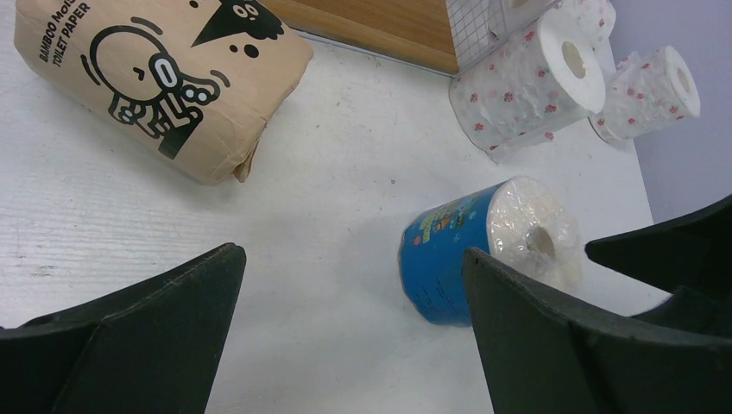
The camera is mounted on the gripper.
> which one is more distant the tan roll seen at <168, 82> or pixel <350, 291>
I'd go with pixel <350, 291>.
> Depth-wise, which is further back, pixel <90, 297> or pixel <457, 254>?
Pixel <457, 254> is farther.
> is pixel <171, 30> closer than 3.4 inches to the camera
No.
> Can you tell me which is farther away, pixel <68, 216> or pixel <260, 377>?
Pixel <260, 377>, I'd say.
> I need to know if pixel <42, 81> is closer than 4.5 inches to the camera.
No.
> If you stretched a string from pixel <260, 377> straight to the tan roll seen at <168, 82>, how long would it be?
I get 7.4 inches.
